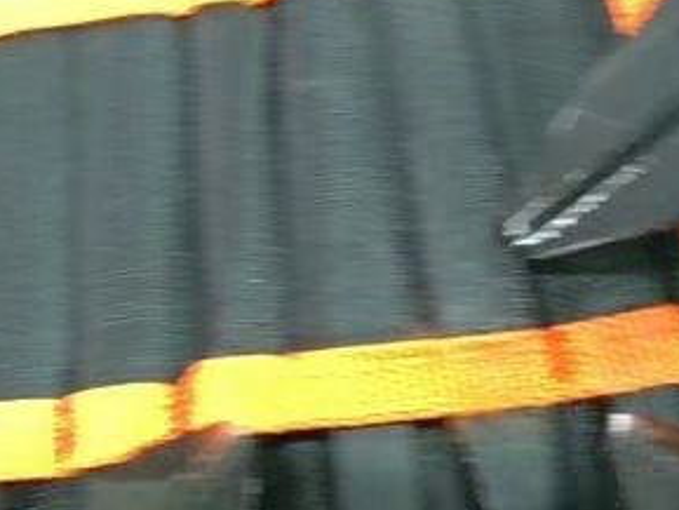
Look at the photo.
Input: How far apart are point column 539, row 466 and point column 365, row 454 in real space, point to point?
Output: 19 millimeters.
Input: quick check: point column 327, row 231 or point column 518, row 396 closer to cam?
Output: Point column 518, row 396.
Input: Of point column 365, row 454 and point column 36, row 217, which sits deeper in the scene?
Output: Point column 36, row 217.
Input: Distance of point column 539, row 466 from the lens?
Output: 99 millimeters.
Input: What's the camera depth reading for point column 38, row 29?
Output: 147 millimeters.
Input: what is distance of point column 92, row 1 to the camera
Output: 148 millimeters.
Input: How far is point column 38, row 29 located from point column 518, row 396?
Output: 94 millimeters.
